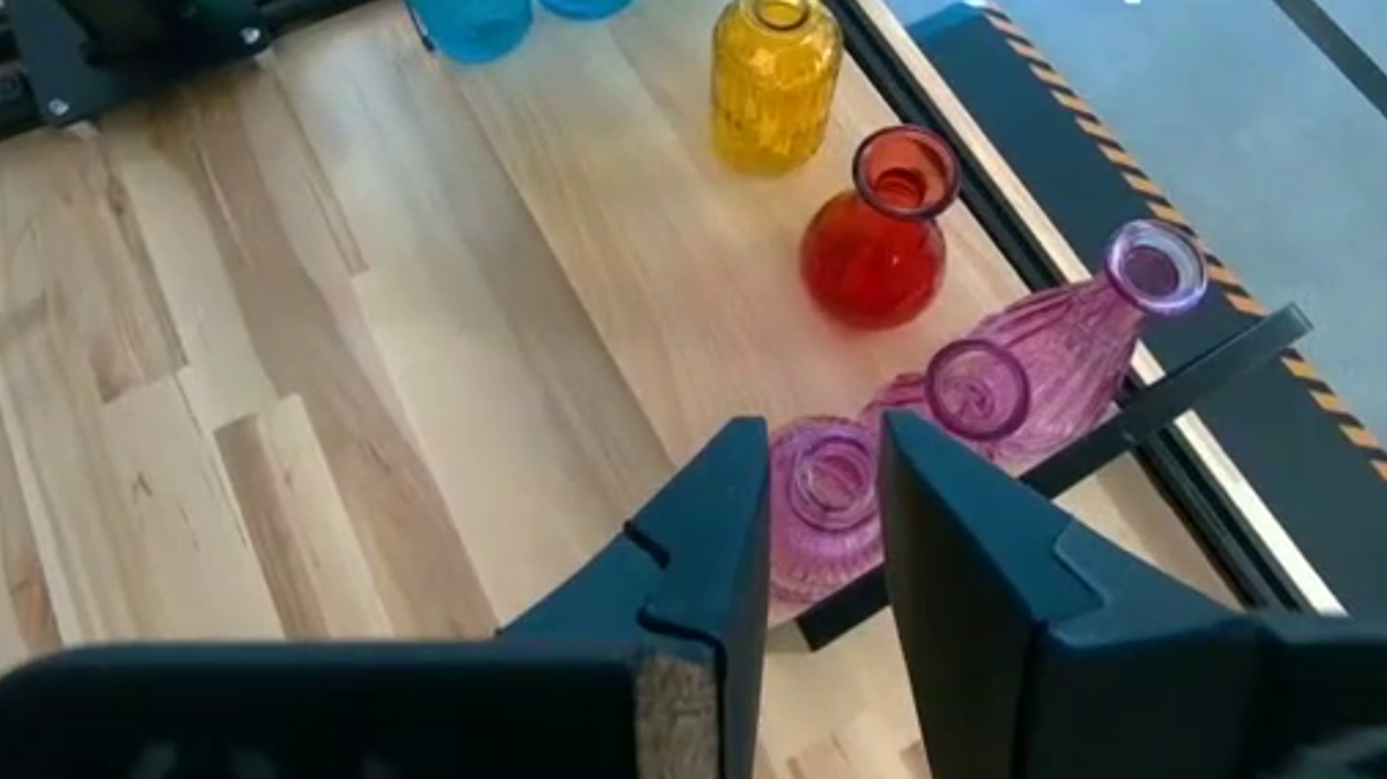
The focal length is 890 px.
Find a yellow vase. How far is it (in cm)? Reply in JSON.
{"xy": [774, 37], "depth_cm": 39.2}
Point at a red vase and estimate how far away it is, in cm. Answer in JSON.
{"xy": [873, 240], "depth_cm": 38.2}
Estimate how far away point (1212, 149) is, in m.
1.58
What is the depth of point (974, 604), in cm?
7.3
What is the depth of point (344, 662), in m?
0.04
